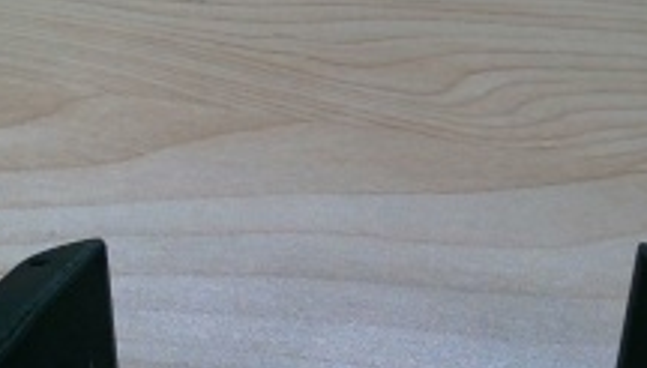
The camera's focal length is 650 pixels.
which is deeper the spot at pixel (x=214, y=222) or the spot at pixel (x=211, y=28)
spot at pixel (x=211, y=28)

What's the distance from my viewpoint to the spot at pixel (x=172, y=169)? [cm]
15.6

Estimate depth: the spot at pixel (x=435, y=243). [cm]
14.3

